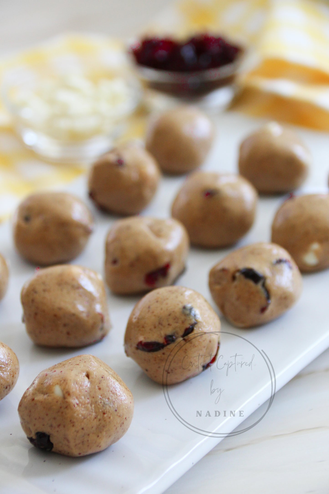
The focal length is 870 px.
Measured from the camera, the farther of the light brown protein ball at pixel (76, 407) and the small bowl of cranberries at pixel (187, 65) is the small bowl of cranberries.
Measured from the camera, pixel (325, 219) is 13.3 inches away.
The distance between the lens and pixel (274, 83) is 20.0 inches.
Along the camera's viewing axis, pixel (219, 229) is 14.2 inches out.
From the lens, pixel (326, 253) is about 13.3 inches away.
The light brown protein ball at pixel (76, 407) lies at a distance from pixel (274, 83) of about 11.8 inches.
